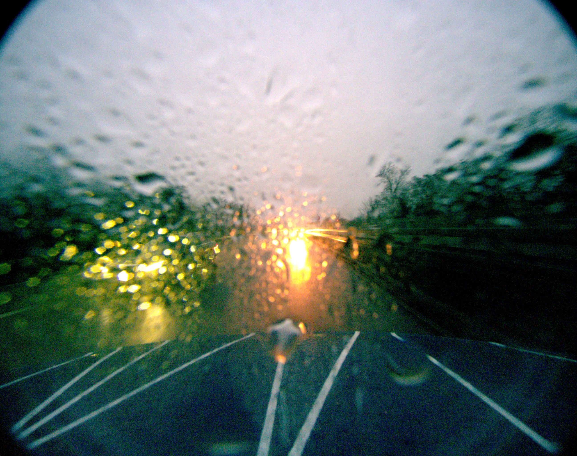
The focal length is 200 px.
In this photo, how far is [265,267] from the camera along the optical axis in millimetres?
8842

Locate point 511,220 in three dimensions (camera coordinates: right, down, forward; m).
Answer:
(19.52, -0.88, 17.79)

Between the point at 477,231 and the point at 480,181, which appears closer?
the point at 477,231

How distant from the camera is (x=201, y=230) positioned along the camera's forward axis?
28.0m

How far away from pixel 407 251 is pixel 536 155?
3295 cm

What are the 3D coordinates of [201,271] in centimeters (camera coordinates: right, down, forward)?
(-348, 162, 800)

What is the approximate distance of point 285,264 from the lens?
9451 millimetres

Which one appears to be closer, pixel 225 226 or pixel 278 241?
pixel 278 241

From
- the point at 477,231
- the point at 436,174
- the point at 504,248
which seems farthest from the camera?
the point at 436,174

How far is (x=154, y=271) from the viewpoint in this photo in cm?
545

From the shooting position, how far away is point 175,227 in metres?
23.9

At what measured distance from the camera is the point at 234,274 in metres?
7.69

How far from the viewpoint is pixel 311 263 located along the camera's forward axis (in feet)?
31.2

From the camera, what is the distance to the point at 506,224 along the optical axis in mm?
18285

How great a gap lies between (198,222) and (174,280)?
26362mm

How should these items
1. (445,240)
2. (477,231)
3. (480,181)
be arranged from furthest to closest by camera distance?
(480,181)
(477,231)
(445,240)

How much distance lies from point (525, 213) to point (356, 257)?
17.4m

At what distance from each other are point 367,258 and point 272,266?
15.2ft

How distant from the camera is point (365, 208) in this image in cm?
6003

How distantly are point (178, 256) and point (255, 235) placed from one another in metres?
44.0

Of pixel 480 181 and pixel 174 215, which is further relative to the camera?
pixel 480 181

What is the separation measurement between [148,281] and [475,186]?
34516mm

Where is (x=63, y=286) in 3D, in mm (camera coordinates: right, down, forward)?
(-7558, 1877, 6784)
